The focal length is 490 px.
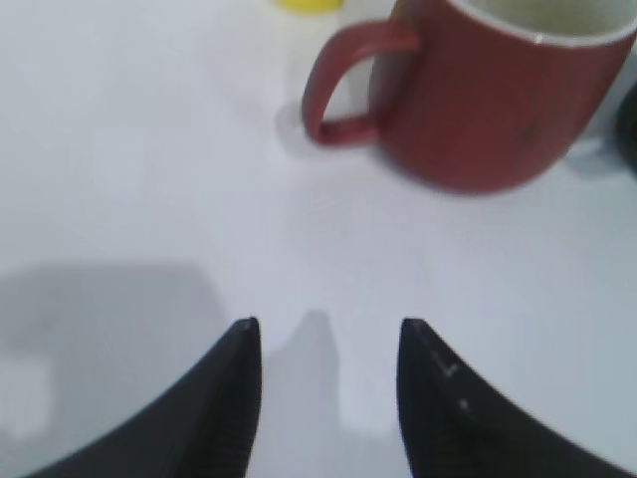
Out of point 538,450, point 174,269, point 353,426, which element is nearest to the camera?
point 538,450

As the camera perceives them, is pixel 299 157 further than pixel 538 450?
Yes

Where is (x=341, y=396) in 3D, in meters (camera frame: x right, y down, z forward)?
(0.008, 0.056, 0.159)

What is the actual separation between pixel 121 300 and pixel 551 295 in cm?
15.7

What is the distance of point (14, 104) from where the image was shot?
0.695ft

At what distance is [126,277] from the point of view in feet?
0.569

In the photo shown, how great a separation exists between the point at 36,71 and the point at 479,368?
0.737ft

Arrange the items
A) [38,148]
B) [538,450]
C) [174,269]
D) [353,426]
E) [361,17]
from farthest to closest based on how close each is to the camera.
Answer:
[361,17] → [38,148] → [174,269] → [353,426] → [538,450]

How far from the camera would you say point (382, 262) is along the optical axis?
187 millimetres

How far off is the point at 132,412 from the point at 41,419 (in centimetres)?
2.6

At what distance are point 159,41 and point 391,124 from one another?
128 mm

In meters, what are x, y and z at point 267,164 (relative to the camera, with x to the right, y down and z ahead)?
(-0.022, -0.025, 0.208)

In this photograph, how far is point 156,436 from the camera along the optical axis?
7.0 centimetres

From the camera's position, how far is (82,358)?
0.157 m

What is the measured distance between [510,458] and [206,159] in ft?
0.552

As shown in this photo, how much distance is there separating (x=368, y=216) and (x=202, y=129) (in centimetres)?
8.2

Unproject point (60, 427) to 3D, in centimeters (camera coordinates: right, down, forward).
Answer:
(-7.6, 6.1, 14.6)

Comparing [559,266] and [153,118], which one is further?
[153,118]

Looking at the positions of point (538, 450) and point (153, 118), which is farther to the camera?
point (153, 118)

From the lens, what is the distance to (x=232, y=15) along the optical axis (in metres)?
0.261

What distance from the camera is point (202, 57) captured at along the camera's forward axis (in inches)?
9.49

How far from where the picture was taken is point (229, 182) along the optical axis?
201 mm

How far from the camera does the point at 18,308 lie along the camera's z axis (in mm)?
164
